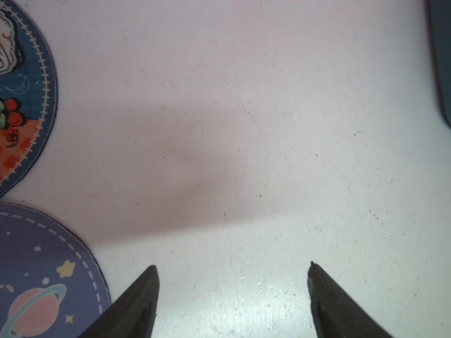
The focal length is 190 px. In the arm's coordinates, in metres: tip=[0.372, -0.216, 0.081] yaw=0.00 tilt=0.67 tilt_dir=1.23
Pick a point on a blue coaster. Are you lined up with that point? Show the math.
Blue coaster: pixel (33, 291)
Where the gripper would land if lowered straight down: (210, 245)
Offset right in the picture ~ -0.122 m
Offset up in the picture ~ -0.023 m
Picture right, in the arm's axes = (cos(yaw), sin(yaw)) = (cos(0.00), sin(0.00)) = (1.000, 0.000)
Picture up, in the arm's axes = (-sin(yaw), cos(yaw)) = (0.000, 1.000)
Move = offset right * picture right + offset up * picture up = -0.122 * (1.000, 0.000) + (-0.023) * (0.000, 1.000) = (-0.122, -0.023) m
Target = tip + move = (0.372, -0.216) + (-0.122, -0.023) = (0.250, -0.239) m
Distance to move = sqrt((-0.122)**2 + (-0.023)**2) = 0.124 m
Lined up (within 0.02 m)? 0.124 >= 0.02, so no
